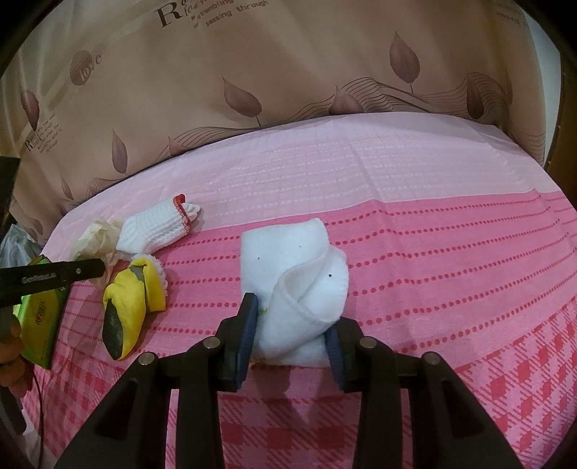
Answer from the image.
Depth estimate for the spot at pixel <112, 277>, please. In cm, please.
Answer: 18.1 centimeters
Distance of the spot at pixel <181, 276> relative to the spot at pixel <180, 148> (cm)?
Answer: 27.7 centimeters
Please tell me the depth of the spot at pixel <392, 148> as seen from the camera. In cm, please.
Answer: 21.9 centimeters
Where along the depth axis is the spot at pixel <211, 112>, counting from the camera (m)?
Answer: 0.293 meters
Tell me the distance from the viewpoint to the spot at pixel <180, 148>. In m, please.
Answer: 0.332 meters
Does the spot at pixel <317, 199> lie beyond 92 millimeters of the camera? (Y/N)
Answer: Y
